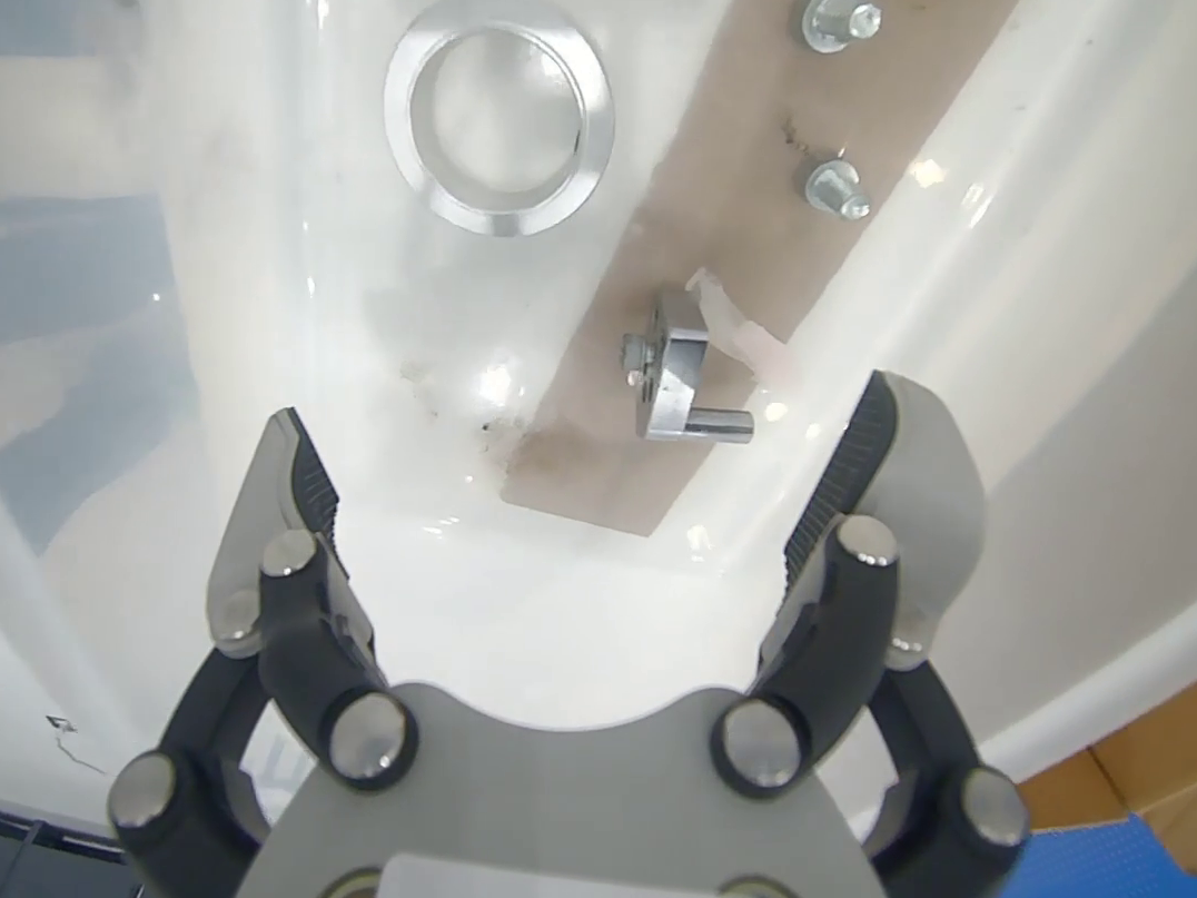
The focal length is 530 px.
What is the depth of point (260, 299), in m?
0.150
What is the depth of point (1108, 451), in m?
0.168
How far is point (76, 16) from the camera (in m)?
0.107
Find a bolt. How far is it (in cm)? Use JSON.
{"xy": [834, 188], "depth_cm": 12.6}
